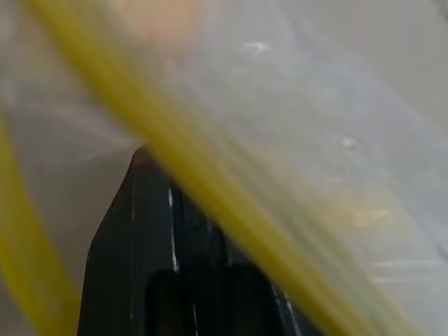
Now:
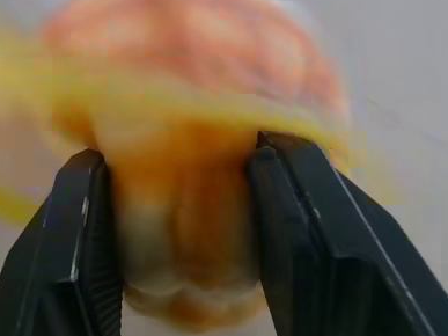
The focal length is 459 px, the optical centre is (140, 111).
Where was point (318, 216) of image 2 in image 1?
on the gripper
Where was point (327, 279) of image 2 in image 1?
on the gripper
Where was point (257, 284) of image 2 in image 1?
on the gripper
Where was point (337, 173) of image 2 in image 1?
on the gripper
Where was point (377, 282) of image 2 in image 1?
on the gripper
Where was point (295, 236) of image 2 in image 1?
on the gripper
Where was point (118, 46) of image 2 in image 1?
moved
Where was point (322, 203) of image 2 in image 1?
on the gripper
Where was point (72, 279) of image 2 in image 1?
on the gripper
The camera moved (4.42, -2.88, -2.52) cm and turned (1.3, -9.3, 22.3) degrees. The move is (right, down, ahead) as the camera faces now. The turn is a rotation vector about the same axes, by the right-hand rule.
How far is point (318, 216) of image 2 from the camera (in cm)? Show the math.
Match in image 1: it moves with the camera, so can't triangulate
Depth: about 6.3 cm
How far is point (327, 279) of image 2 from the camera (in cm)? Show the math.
Match in image 1: it moves with the camera, so can't triangulate
Depth: about 6.1 cm
